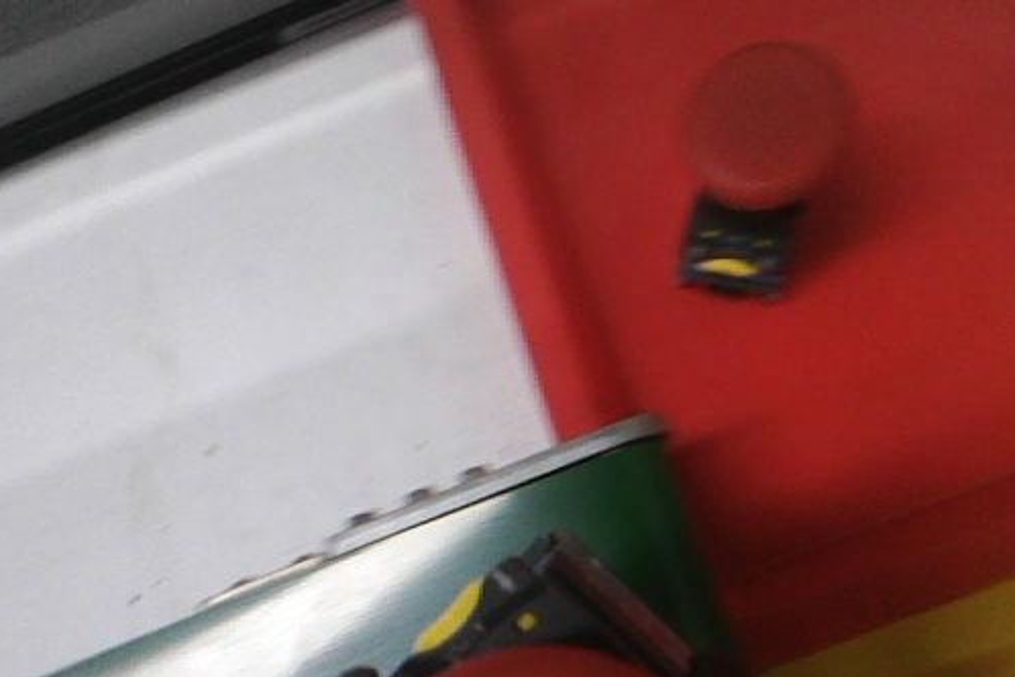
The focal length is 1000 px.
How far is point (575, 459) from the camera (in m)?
0.220
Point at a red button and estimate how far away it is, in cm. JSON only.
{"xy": [767, 121], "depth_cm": 22.3}
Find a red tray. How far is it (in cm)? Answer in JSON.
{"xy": [952, 412], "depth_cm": 27.8}
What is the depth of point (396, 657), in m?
0.219
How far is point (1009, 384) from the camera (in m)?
0.278
